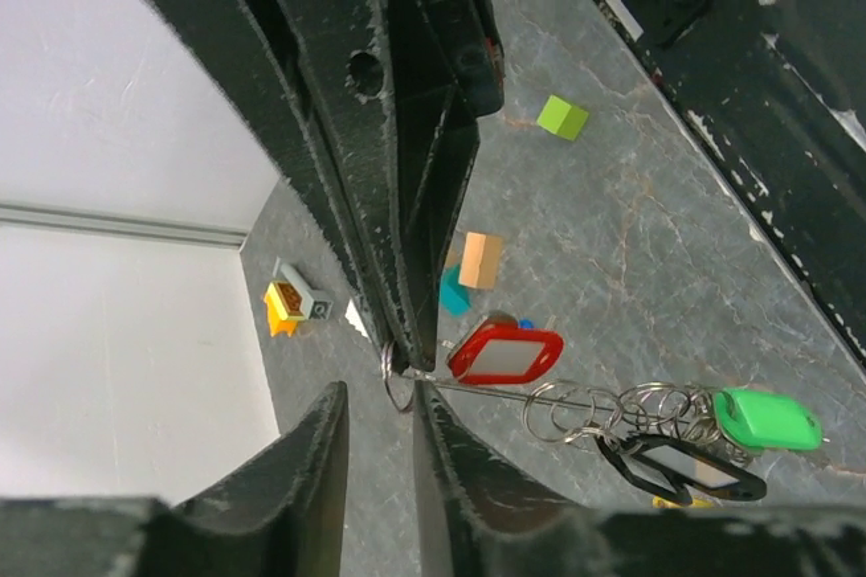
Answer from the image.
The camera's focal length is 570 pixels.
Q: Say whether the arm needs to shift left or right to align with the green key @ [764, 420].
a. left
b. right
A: b
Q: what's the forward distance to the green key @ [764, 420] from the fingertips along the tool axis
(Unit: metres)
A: 0.018 m
